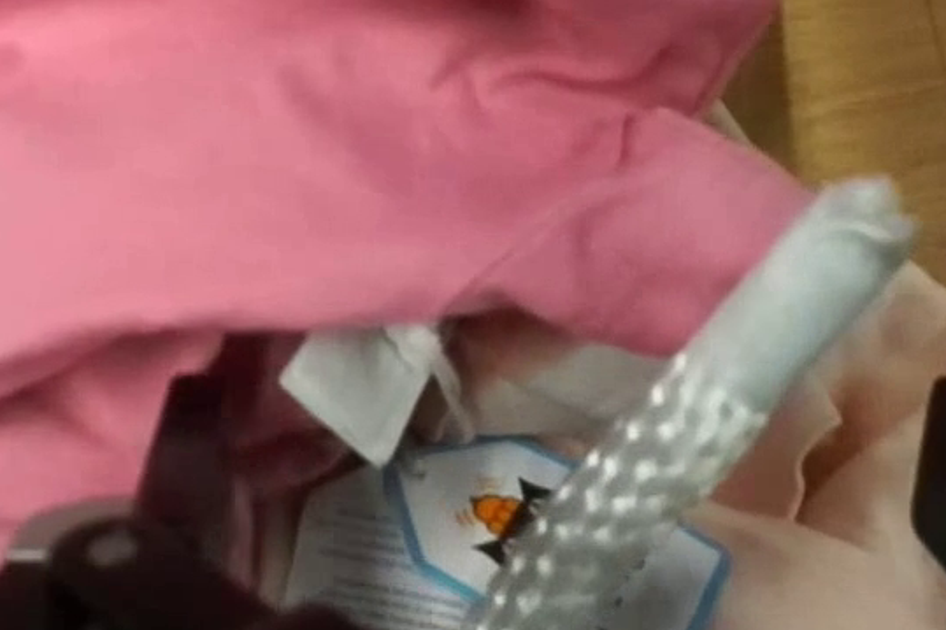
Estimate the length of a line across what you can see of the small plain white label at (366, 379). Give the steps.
Real size ≈ 1.8 cm
Opposite edges: (323, 424), (420, 325)
Size in the image = √((420 - 323)² + (424 - 325)²) = 139 px
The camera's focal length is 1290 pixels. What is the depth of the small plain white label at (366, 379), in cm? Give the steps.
Depth = focal length × real size / size in the image = 1290 × 1.8 / 139 = 16.7 cm
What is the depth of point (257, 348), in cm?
16.4
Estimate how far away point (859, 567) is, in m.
0.193
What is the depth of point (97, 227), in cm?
16.0
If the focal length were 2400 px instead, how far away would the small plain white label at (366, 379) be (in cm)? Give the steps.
Depth = focal length × real size / size in the image = 2400 × 1.8 / 139 = 31.1 cm
